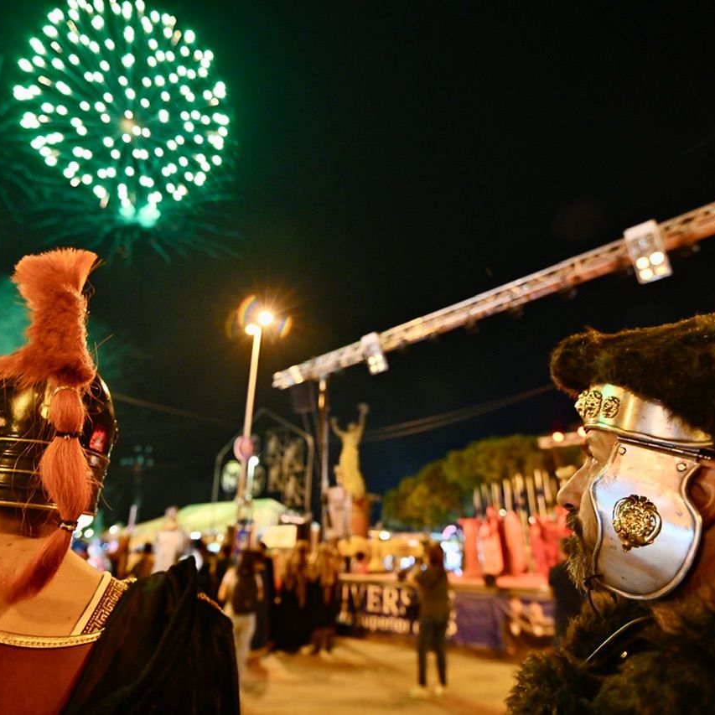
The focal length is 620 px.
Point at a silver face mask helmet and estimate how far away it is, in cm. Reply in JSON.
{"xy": [642, 492], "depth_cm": 64.1}
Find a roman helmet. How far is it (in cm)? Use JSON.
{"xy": [36, 419], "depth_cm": 68.7}
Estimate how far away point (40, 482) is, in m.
0.68
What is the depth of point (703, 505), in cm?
62.1
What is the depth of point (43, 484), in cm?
66.1
